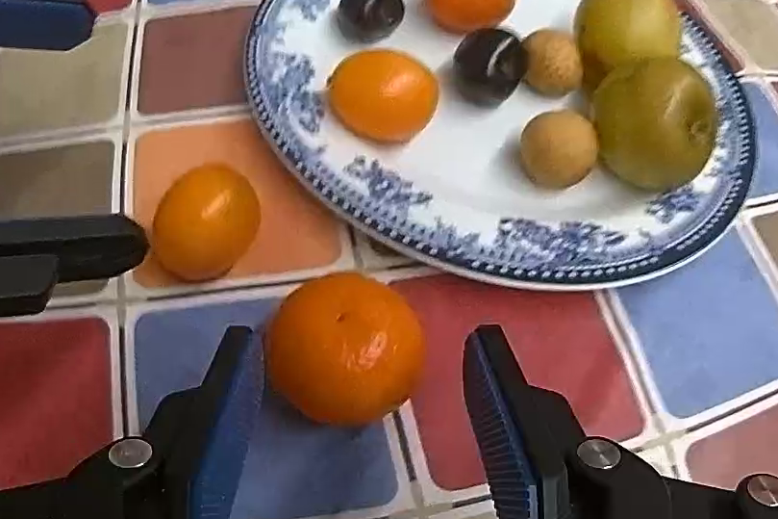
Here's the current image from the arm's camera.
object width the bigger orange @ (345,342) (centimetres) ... 4
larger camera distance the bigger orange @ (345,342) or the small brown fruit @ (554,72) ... small brown fruit
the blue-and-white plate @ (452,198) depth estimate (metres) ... 0.19
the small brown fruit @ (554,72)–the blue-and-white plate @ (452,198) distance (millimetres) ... 71
